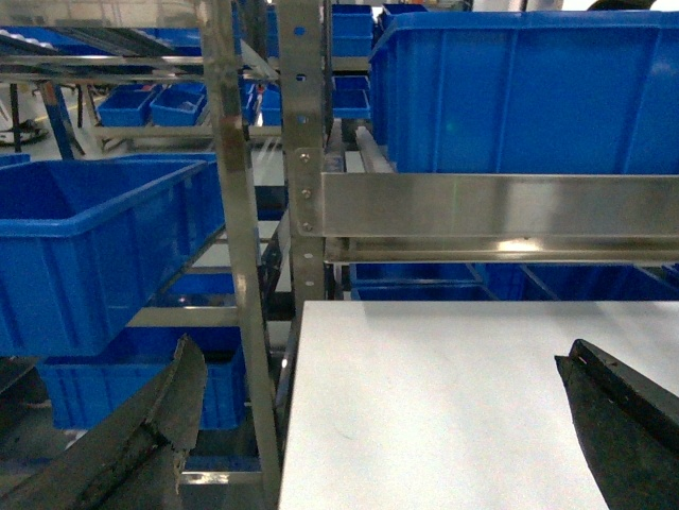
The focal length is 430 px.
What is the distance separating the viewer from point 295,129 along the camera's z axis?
1.773 ft

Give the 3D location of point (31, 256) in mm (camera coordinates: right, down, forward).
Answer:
(-341, -8, 458)

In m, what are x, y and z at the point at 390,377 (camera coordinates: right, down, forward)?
(0.044, 0.118, 0.444)

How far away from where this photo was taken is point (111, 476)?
6.4cm

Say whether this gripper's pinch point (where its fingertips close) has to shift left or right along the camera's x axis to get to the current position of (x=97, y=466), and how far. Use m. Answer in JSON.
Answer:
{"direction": "left", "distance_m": 0.046}

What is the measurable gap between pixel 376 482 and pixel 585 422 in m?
0.286

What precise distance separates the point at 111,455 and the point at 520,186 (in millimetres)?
433

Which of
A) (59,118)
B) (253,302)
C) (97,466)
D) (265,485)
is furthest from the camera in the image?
(59,118)

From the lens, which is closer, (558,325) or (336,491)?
(336,491)

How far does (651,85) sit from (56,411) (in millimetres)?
1214

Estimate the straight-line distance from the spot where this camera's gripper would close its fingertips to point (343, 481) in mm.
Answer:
287

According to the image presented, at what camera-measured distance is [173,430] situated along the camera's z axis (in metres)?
0.081

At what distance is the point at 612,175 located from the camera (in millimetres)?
426

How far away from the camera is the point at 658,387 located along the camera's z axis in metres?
0.081

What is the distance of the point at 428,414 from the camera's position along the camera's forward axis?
0.400 m

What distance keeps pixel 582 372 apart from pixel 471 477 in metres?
0.294

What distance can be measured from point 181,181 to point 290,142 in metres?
0.321

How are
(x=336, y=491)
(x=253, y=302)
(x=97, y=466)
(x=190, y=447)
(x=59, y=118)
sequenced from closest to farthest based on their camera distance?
1. (x=97, y=466)
2. (x=190, y=447)
3. (x=336, y=491)
4. (x=253, y=302)
5. (x=59, y=118)

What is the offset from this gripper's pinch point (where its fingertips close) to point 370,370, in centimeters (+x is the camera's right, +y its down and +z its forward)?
(1.5, 9.0, 35.4)

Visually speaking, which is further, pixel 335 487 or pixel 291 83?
pixel 291 83

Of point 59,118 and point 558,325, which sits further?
point 59,118

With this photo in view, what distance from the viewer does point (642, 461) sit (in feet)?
0.257

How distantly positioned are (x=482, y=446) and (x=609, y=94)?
352 millimetres

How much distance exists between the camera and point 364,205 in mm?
441

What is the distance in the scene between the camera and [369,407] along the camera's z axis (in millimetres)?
410

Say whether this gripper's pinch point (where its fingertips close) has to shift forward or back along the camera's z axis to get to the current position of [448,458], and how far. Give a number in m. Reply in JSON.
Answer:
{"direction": "forward", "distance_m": 0.260}

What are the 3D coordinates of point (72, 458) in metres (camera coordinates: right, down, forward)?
(-0.043, 0.030, 0.066)
